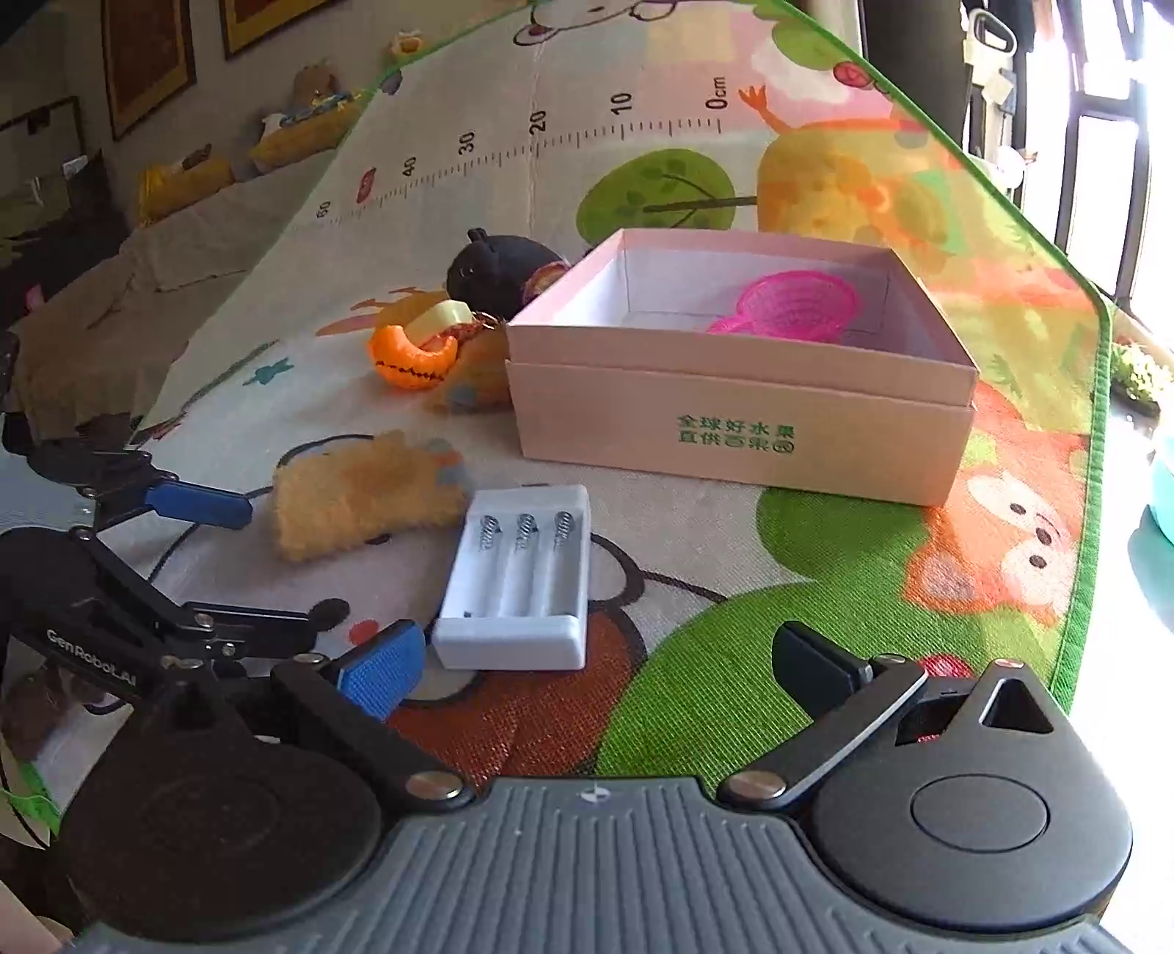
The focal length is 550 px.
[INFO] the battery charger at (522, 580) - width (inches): 2
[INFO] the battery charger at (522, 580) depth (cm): 19
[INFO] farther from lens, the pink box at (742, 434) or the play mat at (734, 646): pink box
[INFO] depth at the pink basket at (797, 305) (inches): 13
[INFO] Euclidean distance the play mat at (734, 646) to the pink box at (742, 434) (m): 0.09
